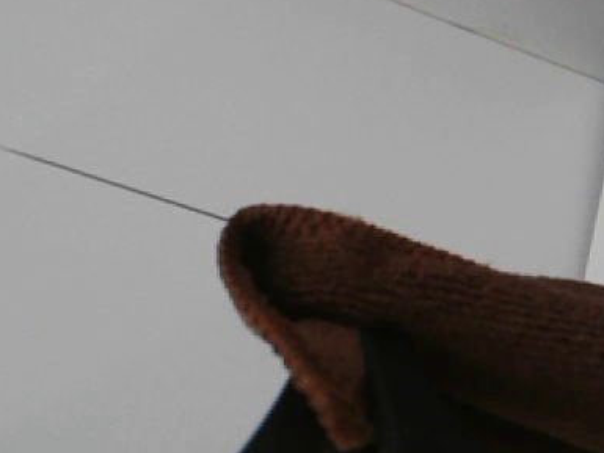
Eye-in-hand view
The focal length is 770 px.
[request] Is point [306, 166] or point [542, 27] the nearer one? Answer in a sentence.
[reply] Point [306, 166] is nearer the lens.
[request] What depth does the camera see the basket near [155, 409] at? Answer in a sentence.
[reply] This photo doesn't show any basket.
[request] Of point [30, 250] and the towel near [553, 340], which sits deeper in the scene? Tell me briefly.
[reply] Looks like point [30, 250].
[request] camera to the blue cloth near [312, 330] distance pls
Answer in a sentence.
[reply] I can't spot any blue cloth.
